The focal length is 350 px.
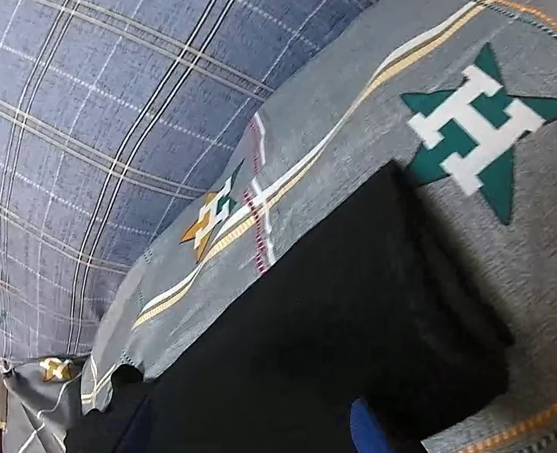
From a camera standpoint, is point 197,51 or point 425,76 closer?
point 425,76

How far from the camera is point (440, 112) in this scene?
0.551ft

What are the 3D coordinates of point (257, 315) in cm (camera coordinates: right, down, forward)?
(-1.2, 5.2, 19.8)

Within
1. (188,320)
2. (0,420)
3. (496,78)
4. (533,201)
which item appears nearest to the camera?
(533,201)

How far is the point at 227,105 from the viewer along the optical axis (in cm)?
35.8

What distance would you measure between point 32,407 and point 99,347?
0.732 ft

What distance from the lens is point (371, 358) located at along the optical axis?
0.133 metres

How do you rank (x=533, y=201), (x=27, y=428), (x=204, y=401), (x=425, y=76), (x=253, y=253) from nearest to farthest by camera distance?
1. (x=533, y=201)
2. (x=425, y=76)
3. (x=204, y=401)
4. (x=253, y=253)
5. (x=27, y=428)

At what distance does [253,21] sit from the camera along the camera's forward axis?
0.988ft

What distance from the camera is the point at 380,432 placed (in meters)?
0.085

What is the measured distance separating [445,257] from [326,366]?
0.074 metres

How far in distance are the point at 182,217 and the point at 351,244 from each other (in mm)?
303

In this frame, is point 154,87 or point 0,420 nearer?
point 154,87

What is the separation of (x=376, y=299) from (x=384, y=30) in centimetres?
22.1

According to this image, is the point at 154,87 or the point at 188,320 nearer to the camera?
the point at 188,320

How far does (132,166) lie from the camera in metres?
0.379

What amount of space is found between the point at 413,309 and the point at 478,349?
0.098 ft

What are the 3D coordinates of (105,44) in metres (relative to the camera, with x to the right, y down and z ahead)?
(-0.174, -0.207, 0.301)

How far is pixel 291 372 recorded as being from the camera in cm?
16.5

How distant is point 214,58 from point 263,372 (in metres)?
0.299

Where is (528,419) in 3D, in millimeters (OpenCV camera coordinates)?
(98, 64, 90)

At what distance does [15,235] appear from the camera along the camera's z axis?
41.4cm

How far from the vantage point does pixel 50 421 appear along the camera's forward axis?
449 mm
